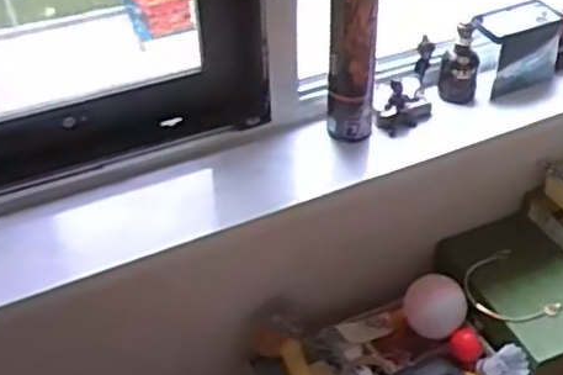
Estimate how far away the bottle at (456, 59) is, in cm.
114.8
